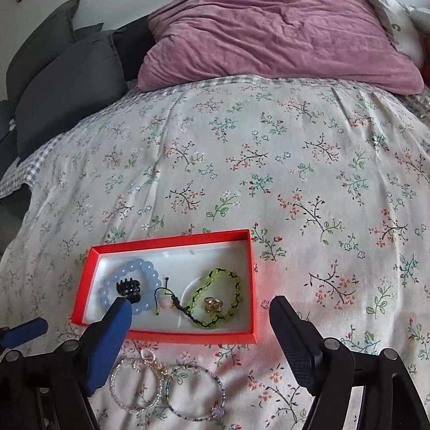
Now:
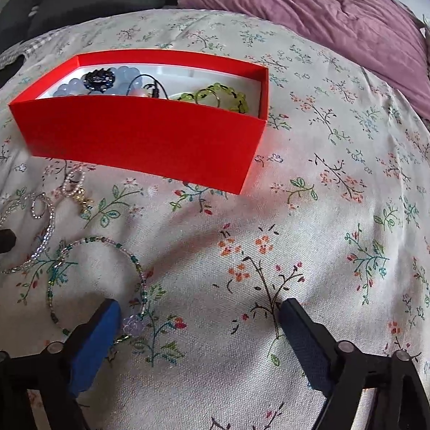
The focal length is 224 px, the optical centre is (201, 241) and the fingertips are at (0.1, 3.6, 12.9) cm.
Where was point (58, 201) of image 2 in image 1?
[143, 369]
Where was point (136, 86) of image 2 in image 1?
[160, 297]
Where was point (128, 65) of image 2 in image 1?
[140, 255]
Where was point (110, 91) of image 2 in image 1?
[143, 303]
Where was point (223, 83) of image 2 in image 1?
[219, 258]
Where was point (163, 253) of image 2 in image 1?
[218, 393]
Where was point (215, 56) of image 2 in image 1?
[205, 233]
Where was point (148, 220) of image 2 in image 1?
[205, 377]
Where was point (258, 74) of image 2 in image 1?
[242, 238]
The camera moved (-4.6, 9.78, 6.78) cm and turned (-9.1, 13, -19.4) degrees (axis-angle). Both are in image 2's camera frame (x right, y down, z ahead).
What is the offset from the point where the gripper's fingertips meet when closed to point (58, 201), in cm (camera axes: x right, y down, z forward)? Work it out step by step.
Match in image 1: (143, 369)
Lens distortion: too large to triangulate
Depth by eye ~ 12.7 cm
Right of the camera ~ -9.6 cm
Down from the camera ~ -2.8 cm
Offset = (right, down, depth) - fingertips = (-9.6, -2.8, 12.7) - (0.1, 3.6, 12.9) = (-9.7, -6.4, -0.2) cm
Between the fingers? no
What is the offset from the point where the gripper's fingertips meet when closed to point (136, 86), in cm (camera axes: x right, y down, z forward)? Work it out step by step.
Match in image 1: (160, 297)
Lens distortion: too large to triangulate
Depth by eye ~ 12.4 cm
Right of the camera ~ -4.5 cm
Down from the camera ~ -10.8 cm
Offset = (right, down, depth) - fingertips = (-4.5, -10.8, 12.4) - (0.1, 3.6, 12.9) = (-4.6, -14.4, -0.5) cm
Between the fingers? no
